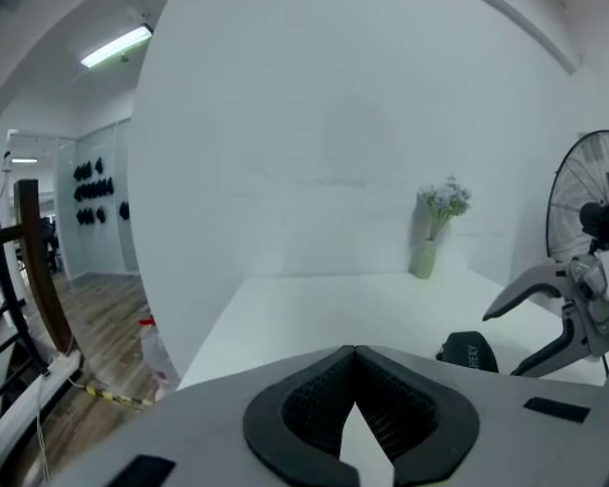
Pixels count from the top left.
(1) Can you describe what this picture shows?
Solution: It is a wide-angle view from a gripper over a white table in a white-walled room, with flowers towards the back, another gripper reaching in from the right, and a wood-floored area on the left.
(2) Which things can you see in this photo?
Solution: I can see a vase of flowers, a white table, a black fan, a small black object with lettering, a second gripper, a wooden frame and dark items hanging on a far wall.
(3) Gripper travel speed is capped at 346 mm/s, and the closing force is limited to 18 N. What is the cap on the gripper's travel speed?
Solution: The travel speed is capped at 346 mm/s.
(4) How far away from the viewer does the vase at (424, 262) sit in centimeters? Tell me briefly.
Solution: I'd estimate 50.9 centimeters.
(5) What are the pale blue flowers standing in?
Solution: The flowers are in a light green vase.
